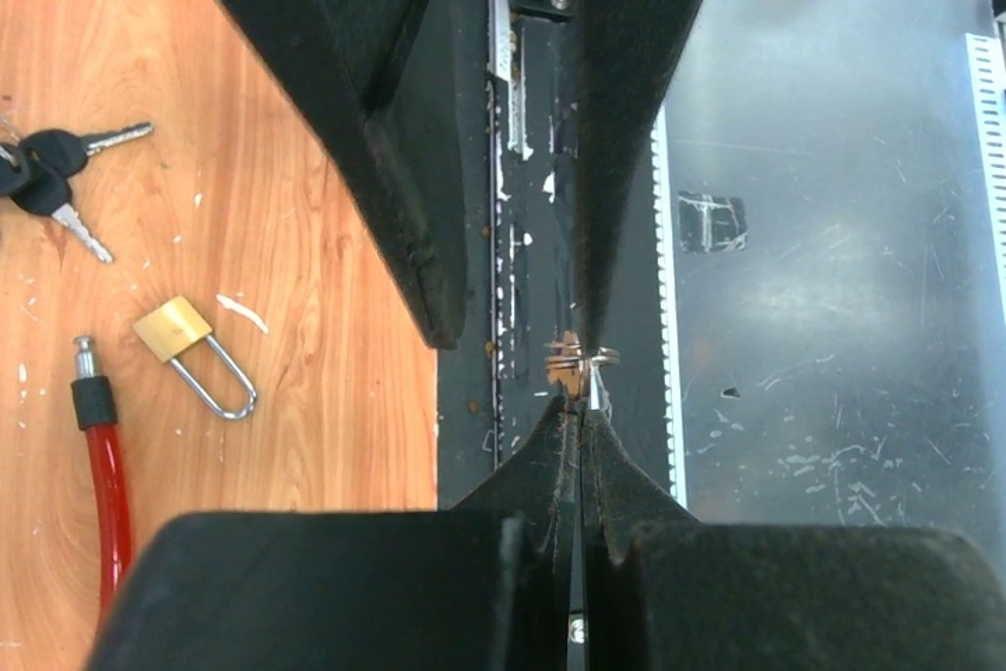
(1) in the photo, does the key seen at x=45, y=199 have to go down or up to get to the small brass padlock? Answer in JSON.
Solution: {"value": "down"}
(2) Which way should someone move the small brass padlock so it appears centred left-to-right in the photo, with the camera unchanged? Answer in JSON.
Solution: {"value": "right"}
